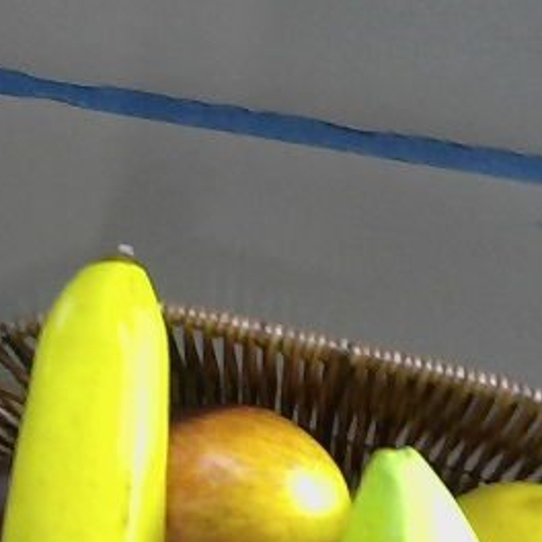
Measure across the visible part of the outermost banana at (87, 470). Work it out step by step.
Physical span ≈ 3.9 cm
Opposite edges: (13, 468), (164, 473)
Span in the image = √((164 − 13)² + (473 − 468)²) = 151 px
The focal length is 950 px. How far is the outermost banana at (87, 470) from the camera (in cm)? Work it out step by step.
Distance = focal length × physical span / span in the image = 950 × 3.9 / 151 = 24.5 cm
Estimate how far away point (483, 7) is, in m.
0.34
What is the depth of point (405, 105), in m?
0.34
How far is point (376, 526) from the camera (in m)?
0.22
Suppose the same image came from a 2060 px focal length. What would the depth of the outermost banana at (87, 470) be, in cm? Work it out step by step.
Distance = focal length × physical span / span in the image = 2060 × 3.9 / 151 = 53.2 cm
